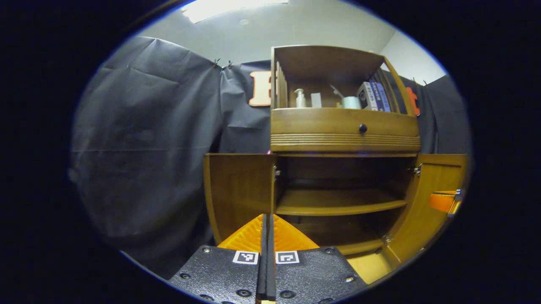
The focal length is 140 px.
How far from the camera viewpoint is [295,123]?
225mm

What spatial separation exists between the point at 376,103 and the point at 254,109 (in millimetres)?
415

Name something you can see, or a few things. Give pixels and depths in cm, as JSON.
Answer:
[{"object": "bottle", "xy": [299, 98], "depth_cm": 36.4}]

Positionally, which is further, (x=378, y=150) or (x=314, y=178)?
(x=314, y=178)

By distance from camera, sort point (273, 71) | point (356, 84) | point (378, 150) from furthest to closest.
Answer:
point (356, 84), point (273, 71), point (378, 150)

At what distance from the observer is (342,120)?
0.200 metres

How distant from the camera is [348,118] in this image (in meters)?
0.196

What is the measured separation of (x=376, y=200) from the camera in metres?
0.251

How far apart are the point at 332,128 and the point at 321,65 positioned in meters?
0.294

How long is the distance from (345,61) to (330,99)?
0.548 feet

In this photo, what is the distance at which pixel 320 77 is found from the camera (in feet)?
1.272

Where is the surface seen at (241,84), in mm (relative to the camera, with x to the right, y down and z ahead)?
(-113, -314, 463)

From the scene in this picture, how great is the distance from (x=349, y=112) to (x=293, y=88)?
303 mm

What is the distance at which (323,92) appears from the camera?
0.401 m

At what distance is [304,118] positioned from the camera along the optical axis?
219mm

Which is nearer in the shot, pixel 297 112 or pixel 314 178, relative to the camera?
pixel 297 112

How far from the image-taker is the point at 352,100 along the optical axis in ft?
0.878

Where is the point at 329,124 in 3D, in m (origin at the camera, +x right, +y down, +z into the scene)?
(0.100, -0.056, 0.207)
